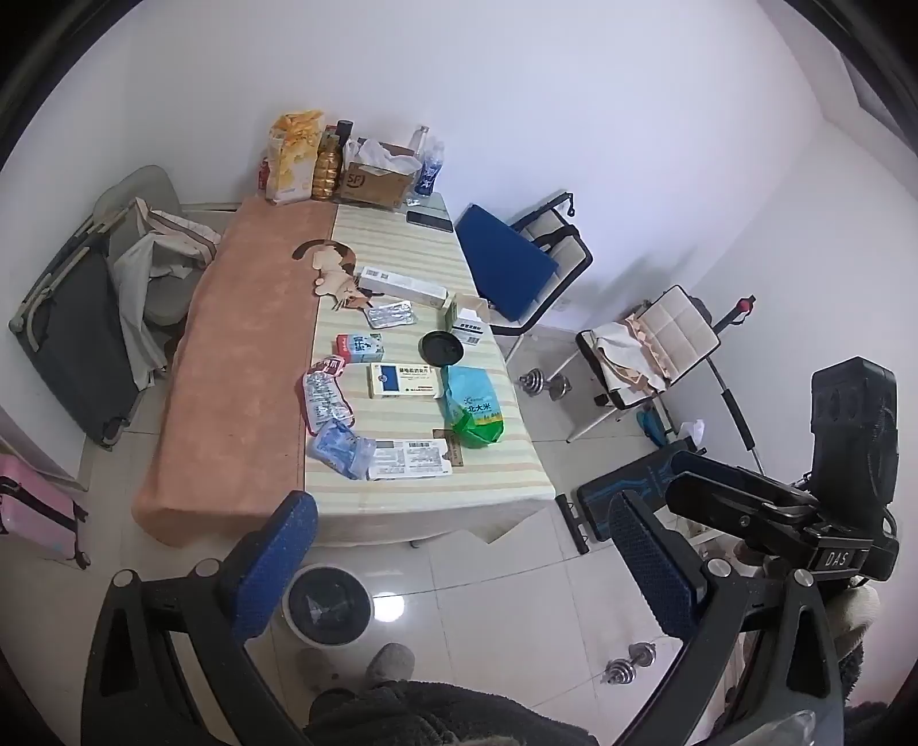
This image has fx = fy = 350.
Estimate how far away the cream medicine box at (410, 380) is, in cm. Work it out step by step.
True size ≈ 14.0 cm
Opposite edges: (369, 380), (439, 381)
Size in pixels = √((439 − 369)² + (381 − 380)²) = 70 px
Depth = focal length × true size ÷ size in pixels = 350 × 14.0 ÷ 70 = 70.0 cm
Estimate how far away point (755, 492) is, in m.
0.152
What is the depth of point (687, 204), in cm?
136.6
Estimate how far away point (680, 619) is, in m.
0.064
